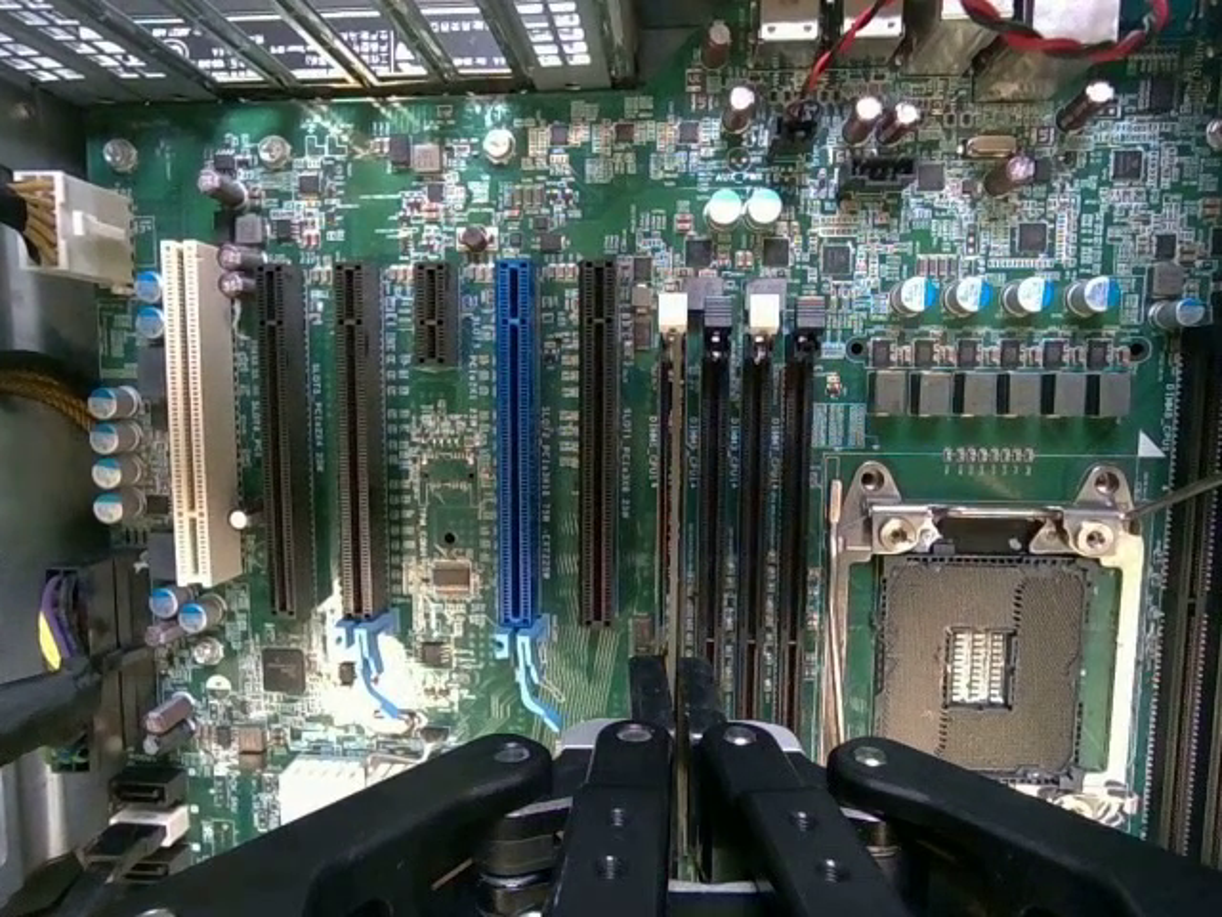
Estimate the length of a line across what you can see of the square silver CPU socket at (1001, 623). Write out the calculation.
True span ≈ 7.5 cm
Edge pixels: (833, 614), (1137, 632)
Apparent span = √((1137 − 833)² + (632 − 614)²) = 305 px
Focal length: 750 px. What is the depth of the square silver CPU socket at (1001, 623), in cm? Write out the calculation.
Distance from the camera = focal length × true span / apparent span = 750 × 7.5 / 305 = 18.4 cm
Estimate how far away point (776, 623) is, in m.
0.189
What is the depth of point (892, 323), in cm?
18.1
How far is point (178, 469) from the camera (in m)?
0.183
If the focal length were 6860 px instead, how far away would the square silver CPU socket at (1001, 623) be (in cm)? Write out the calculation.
Distance from the camera = focal length × true span / apparent span = 6860 × 7.5 / 305 = 168.7 cm
